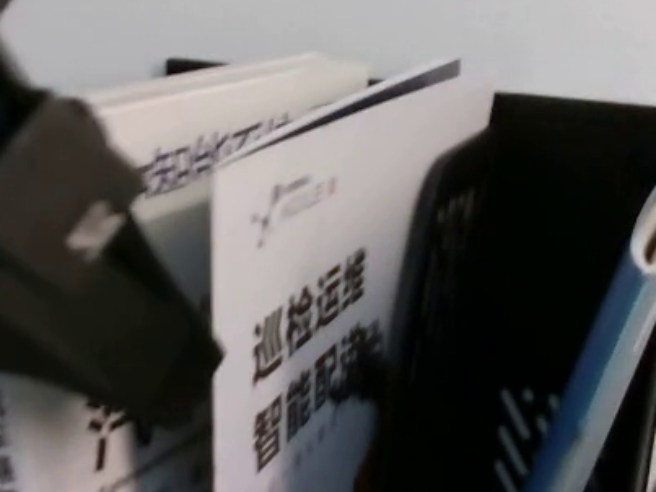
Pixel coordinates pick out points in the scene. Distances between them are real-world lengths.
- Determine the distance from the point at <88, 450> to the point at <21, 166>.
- 10.2cm
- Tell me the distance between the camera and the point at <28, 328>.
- 18.7cm
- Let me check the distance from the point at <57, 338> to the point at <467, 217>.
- 22.8cm
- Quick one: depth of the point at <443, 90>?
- 37.1cm
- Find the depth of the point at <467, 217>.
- 39.1cm
